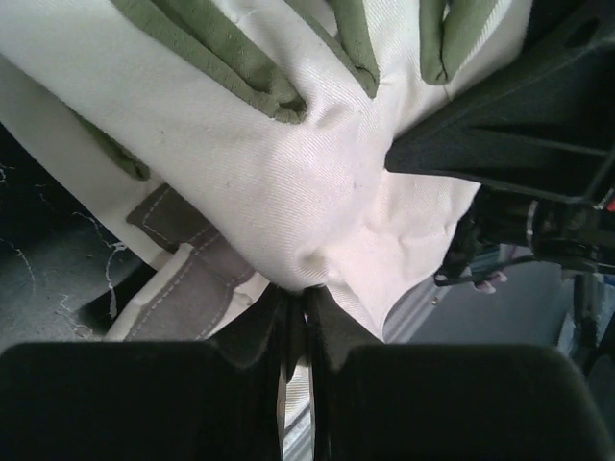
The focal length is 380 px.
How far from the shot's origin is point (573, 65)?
12.3 cm

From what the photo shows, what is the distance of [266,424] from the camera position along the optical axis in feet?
0.198

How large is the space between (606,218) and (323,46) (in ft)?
1.159

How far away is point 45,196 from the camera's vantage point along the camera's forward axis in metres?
0.173

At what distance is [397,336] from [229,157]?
322 millimetres

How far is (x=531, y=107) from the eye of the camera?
137mm

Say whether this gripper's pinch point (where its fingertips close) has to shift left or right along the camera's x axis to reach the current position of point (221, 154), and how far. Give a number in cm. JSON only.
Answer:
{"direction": "left", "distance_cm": 2.1}

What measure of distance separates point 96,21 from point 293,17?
4.8 cm

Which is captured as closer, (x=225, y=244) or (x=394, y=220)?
(x=394, y=220)

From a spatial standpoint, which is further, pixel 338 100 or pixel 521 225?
pixel 521 225

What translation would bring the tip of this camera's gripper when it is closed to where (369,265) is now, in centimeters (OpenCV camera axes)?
(3.2, -0.4, 2.2)

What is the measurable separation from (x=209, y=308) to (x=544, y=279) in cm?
63.1

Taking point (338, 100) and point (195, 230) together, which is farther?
point (195, 230)

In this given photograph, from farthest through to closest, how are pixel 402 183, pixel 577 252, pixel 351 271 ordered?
pixel 577 252 → pixel 402 183 → pixel 351 271

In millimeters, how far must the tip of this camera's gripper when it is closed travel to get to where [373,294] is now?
50

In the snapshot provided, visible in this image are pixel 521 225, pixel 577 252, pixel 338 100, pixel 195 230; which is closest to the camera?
pixel 338 100

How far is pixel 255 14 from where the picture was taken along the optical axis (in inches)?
3.81

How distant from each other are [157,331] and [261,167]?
0.132 meters

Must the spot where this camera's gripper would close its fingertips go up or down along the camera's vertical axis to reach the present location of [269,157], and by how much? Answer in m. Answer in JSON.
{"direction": "up", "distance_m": 0.040}

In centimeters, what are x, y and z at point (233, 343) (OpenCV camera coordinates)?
(-1.4, 2.3, 7.9)

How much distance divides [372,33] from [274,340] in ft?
0.302

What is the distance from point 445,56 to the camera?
13.2 cm

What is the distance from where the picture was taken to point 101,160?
0.186 metres

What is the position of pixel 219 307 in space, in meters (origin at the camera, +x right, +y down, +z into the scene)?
(-0.047, 0.044, 0.222)

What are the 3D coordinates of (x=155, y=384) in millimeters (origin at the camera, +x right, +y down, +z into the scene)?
(-12, 13, 32)

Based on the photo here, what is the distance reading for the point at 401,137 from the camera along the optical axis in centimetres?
16.1

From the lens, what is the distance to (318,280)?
0.130 m
